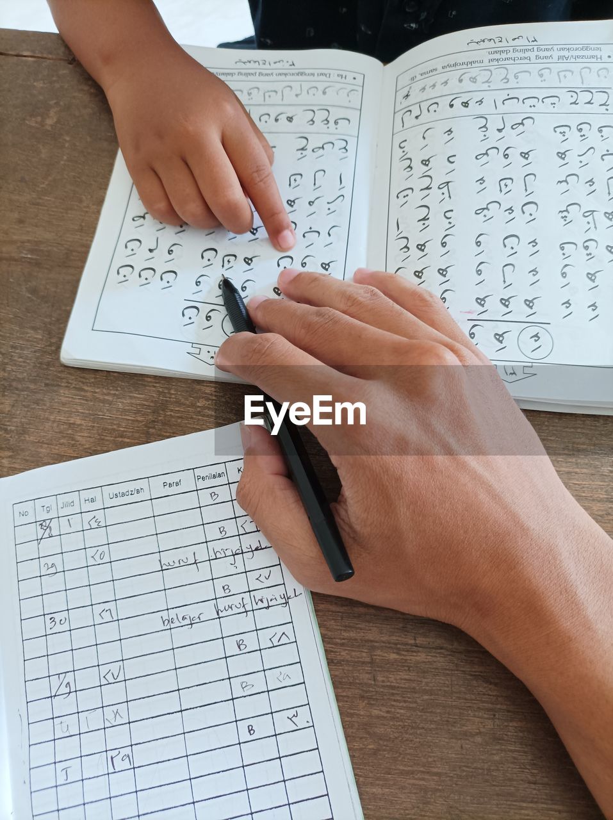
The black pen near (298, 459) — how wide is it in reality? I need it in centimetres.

About 0.9 cm across.

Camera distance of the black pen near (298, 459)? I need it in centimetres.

36.0 cm, roughly.

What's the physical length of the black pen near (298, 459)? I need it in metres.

close to 0.140 m

